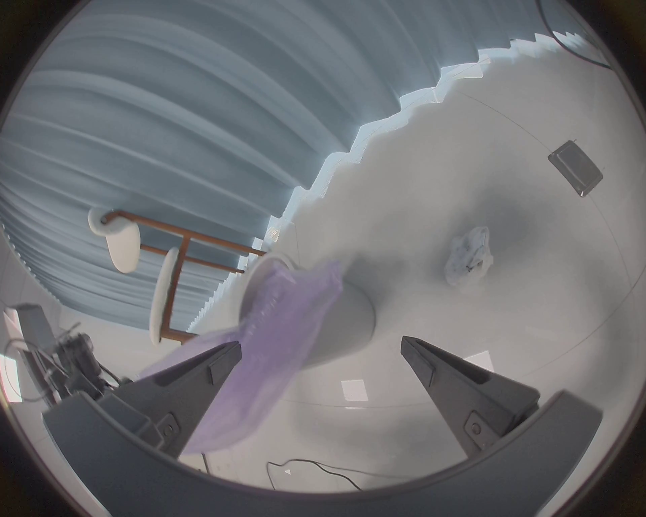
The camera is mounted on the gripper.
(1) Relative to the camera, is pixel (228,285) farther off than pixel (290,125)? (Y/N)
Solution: Y
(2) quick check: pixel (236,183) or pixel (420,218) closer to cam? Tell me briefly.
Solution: Out of pixel (236,183) and pixel (420,218), closest to the camera is pixel (420,218).
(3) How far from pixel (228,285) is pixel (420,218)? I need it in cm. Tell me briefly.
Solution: Taking depth into account, pixel (420,218) and pixel (228,285) are 126.8 cm apart.
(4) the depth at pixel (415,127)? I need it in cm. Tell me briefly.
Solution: The z-distance from the camera to pixel (415,127) is 41.8 cm.
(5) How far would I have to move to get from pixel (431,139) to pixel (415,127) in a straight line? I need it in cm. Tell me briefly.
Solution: The real-world distance between pixel (431,139) and pixel (415,127) is approximately 9.1 cm.
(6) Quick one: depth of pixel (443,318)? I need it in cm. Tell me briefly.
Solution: Pixel (443,318) has a depth from the camera of 27.8 cm.
